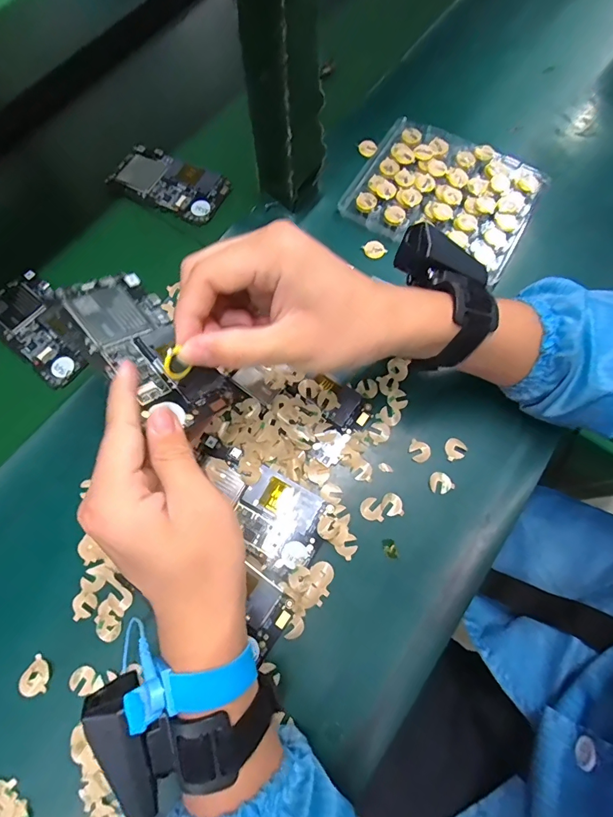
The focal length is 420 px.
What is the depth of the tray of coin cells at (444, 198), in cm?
42.8
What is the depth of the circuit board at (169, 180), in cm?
45.3
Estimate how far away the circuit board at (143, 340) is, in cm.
28.5
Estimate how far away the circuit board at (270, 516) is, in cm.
33.3
